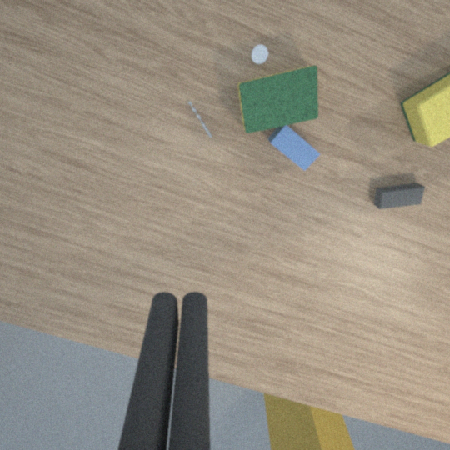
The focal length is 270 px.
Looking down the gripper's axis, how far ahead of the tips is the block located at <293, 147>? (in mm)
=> 288 millimetres
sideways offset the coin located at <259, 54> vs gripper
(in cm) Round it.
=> right: 8 centimetres
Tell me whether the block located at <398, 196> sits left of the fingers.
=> no
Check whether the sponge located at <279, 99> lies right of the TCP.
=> yes
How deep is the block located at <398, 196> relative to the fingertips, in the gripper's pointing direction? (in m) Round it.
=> 0.29 metres
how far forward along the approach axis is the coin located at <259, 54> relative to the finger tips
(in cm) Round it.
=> 32 centimetres
